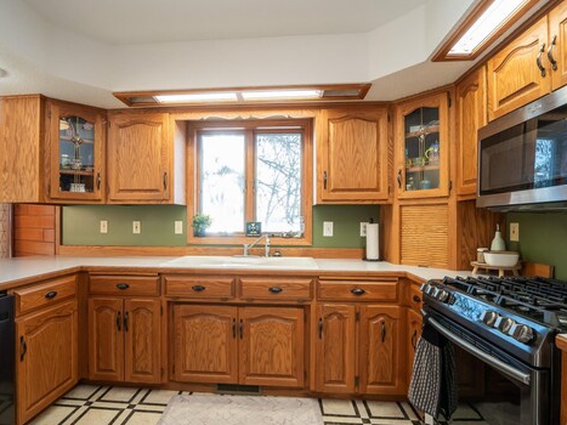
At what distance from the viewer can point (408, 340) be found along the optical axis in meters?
2.27

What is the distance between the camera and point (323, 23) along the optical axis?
2.28 m

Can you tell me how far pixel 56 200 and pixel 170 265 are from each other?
1.05 meters

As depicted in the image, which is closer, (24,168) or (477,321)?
(477,321)

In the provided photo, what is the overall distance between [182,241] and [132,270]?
68 cm

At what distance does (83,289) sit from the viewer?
228 cm

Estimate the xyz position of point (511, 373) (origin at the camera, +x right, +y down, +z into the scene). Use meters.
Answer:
(0.71, 0.51, 1.16)

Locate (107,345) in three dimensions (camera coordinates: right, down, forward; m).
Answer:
(-1.25, 0.94, 2.28)

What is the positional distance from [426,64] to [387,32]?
0.37 m

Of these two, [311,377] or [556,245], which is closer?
[556,245]

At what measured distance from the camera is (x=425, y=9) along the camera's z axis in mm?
2093

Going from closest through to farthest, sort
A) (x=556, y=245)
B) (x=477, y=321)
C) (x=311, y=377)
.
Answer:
(x=477, y=321) < (x=556, y=245) < (x=311, y=377)

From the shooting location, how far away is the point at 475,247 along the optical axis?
2.35m

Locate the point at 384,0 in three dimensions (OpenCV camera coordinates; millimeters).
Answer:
(569, -1225, 2069)

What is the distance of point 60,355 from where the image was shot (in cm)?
204

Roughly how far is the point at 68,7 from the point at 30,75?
513 millimetres

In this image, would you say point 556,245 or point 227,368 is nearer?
point 556,245

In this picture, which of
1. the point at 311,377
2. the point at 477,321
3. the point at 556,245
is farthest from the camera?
the point at 311,377

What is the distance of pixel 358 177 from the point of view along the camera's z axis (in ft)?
8.70

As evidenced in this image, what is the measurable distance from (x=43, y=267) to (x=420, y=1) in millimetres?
2883

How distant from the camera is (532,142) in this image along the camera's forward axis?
1.51 m

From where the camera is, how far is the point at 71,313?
2152mm

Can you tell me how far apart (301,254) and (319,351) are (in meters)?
0.84
